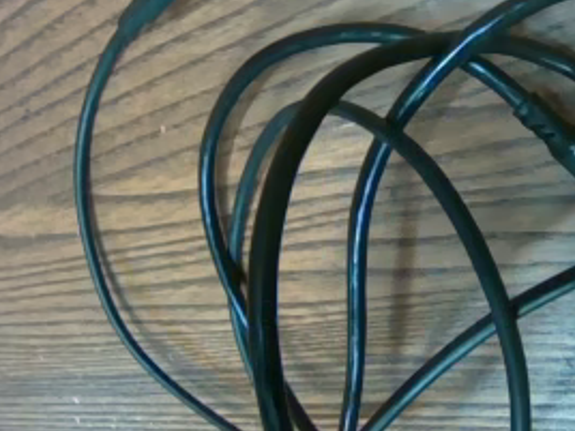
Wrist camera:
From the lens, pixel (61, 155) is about 25.5 cm away.
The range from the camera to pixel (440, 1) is 16.8 cm.
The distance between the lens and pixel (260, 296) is 11.3 cm.
